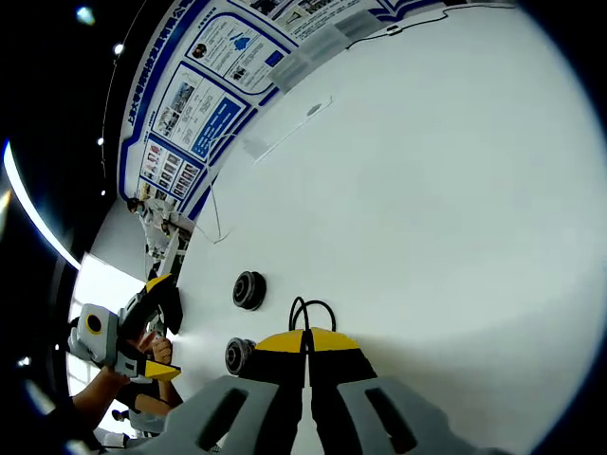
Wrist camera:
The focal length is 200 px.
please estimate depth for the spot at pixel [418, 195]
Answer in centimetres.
Approximately 12.5 centimetres.
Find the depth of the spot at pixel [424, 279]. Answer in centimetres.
That's 10.0 centimetres.
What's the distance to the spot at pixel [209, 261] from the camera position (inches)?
Depth: 16.2 inches.
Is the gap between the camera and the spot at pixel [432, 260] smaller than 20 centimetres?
Yes
